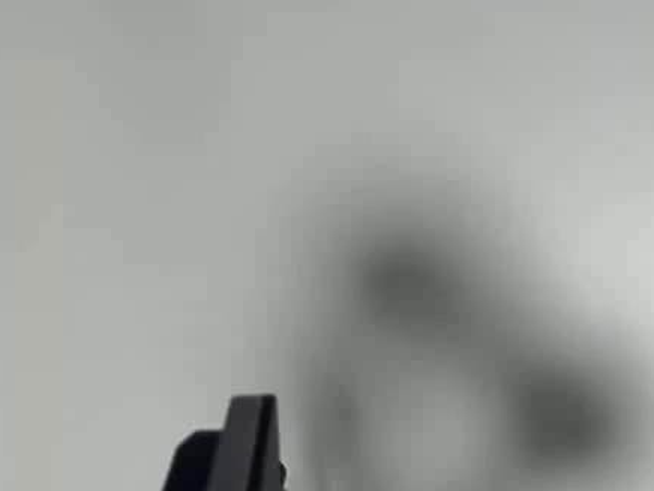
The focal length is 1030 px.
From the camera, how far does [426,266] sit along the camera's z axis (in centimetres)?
53.4

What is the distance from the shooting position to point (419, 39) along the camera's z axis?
50.6 centimetres

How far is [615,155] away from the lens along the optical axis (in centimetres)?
50.8

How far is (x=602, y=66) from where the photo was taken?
1.635 ft

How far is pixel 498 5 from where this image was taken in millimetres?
497

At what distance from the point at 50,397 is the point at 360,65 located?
0.253 meters

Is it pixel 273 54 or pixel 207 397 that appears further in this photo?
pixel 207 397

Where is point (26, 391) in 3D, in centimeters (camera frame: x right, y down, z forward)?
(-16.8, 8.2, 57.9)

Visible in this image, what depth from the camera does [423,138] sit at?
20.38 inches

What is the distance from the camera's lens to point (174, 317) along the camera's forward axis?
557mm

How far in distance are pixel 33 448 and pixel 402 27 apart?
312 mm

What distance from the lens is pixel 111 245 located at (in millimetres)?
551

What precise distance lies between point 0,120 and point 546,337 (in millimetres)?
305

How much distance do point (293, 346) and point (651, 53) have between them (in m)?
0.235

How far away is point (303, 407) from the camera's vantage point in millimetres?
562

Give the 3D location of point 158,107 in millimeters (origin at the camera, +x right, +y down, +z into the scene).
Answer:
(-85, -69, 529)

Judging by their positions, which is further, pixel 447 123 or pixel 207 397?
pixel 207 397

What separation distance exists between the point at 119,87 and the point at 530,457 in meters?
0.293

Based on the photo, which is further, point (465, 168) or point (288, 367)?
point (288, 367)

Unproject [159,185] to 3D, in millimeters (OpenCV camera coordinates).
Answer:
(-86, -31, 539)

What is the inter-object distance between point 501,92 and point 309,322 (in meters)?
0.156
